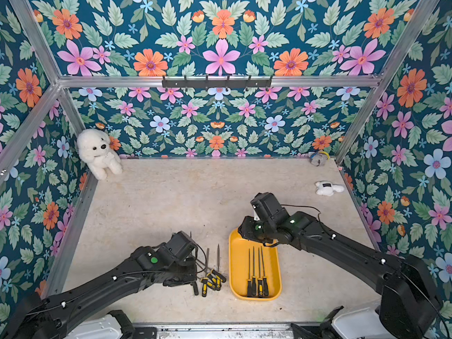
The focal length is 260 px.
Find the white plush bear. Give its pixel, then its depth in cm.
(100, 159), 108.8 cm
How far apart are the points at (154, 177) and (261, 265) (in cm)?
58.8
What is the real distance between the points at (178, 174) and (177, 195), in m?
0.121
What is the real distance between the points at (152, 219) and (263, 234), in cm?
49.1
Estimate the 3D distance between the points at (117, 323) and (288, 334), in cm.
49.9
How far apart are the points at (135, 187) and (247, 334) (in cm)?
70.6
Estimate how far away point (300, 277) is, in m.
0.879
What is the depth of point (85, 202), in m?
1.102
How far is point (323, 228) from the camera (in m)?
0.569
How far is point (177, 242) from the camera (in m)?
0.630
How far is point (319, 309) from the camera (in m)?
0.810
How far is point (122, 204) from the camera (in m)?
1.067
